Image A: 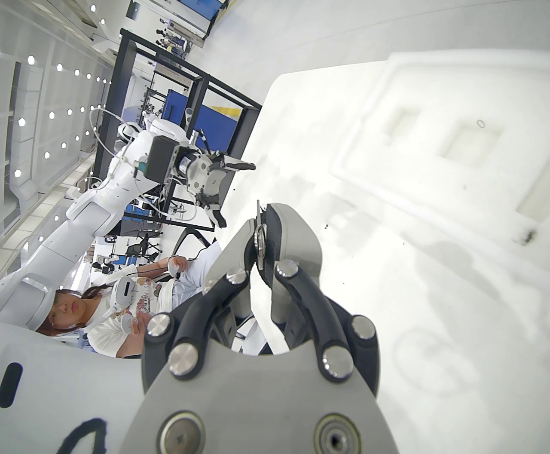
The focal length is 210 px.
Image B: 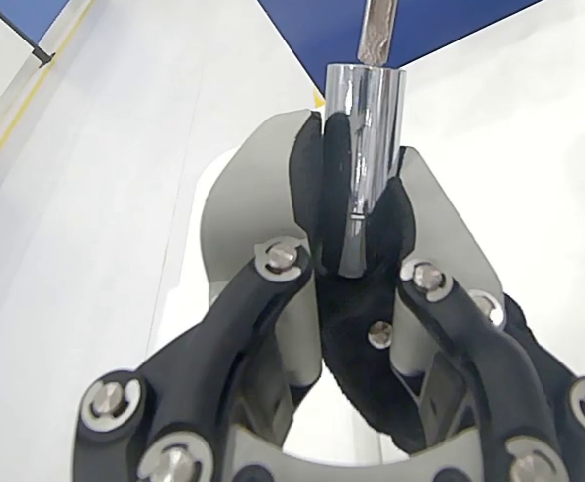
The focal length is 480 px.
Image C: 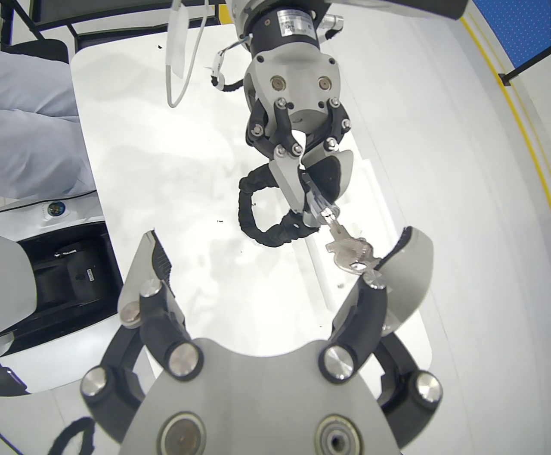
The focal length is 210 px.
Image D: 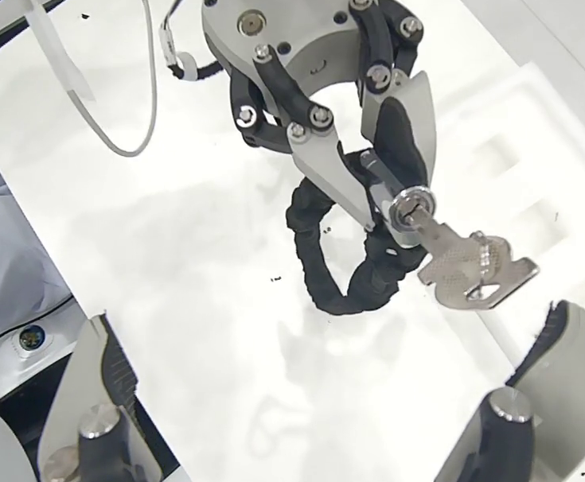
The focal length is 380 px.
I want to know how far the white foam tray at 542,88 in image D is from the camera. 42.5 cm
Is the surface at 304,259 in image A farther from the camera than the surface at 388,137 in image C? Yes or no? No
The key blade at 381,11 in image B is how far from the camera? 10.3 cm
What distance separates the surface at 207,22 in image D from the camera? 17.5 cm
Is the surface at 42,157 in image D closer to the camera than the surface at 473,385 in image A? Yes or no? No
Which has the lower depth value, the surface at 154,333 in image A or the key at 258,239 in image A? The surface at 154,333 in image A
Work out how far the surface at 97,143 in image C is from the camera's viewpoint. 41.0 cm
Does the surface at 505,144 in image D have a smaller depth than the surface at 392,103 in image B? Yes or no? No
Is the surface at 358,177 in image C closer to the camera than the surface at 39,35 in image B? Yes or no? Yes
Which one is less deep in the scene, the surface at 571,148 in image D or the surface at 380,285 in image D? The surface at 380,285 in image D
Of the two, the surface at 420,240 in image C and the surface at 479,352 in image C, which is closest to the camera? The surface at 420,240 in image C
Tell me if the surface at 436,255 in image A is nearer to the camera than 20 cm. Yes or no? No
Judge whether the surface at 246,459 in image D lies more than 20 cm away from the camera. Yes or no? Yes
